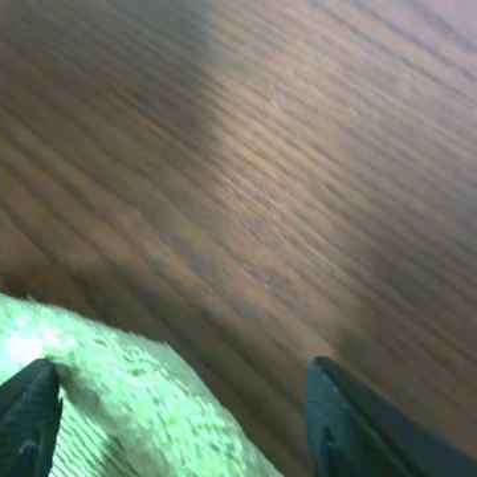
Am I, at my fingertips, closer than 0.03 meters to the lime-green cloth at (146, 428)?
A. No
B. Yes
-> B.
